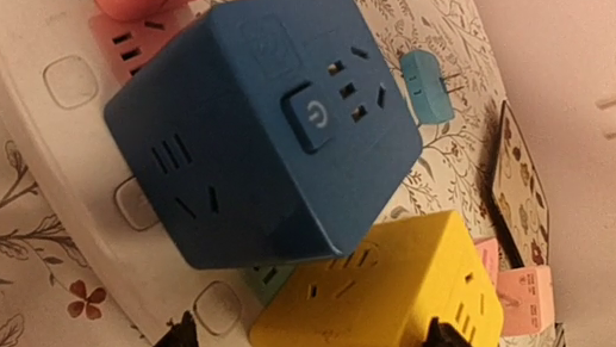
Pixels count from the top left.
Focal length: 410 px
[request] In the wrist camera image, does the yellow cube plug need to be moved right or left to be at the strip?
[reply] Left.
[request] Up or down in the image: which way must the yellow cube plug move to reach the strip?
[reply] Up.
